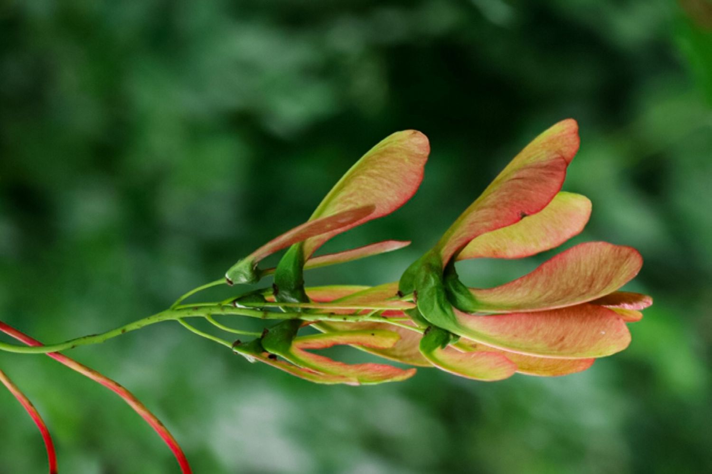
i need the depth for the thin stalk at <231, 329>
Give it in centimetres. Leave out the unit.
13.3
